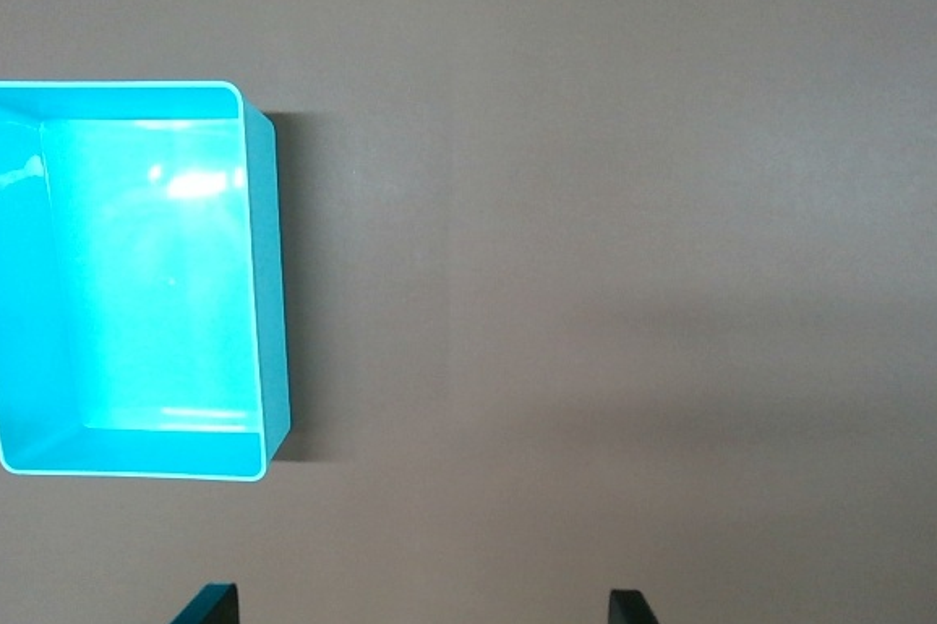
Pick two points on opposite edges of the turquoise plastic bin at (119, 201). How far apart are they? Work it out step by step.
True size ≈ 32.1 cm
Opposite edges: (104, 83), (126, 476)
Apparent size = √((126 − 104)² + (476 − 83)²) = 394 px
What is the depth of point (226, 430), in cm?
63.5
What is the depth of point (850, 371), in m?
0.599
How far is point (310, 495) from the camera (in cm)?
64.9
